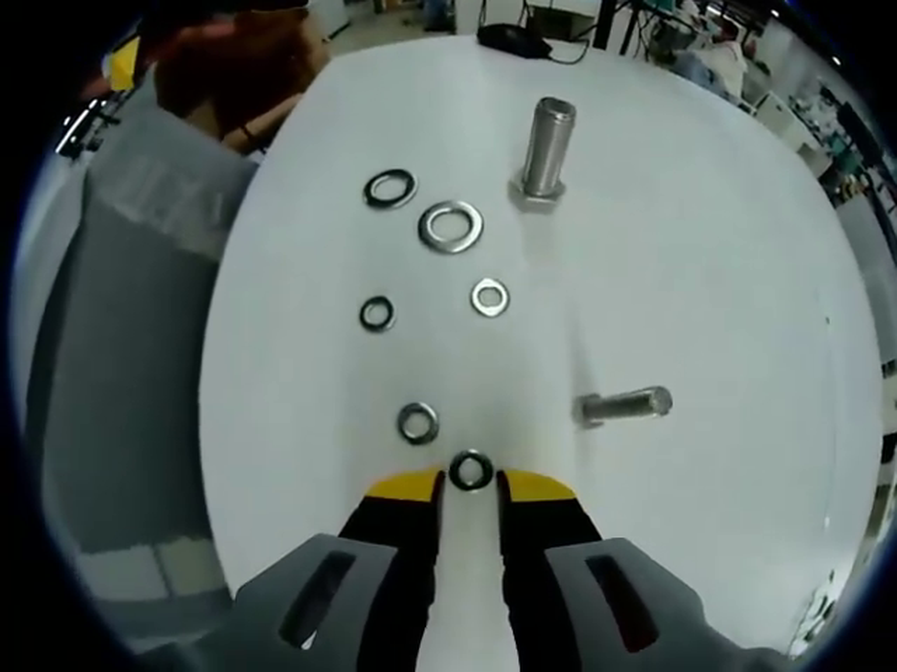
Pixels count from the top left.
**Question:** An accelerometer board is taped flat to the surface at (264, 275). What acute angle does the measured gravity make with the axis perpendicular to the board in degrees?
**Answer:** 0°

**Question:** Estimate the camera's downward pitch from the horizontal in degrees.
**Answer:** 73°

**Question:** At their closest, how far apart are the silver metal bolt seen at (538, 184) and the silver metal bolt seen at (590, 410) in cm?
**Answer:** 10.2 cm

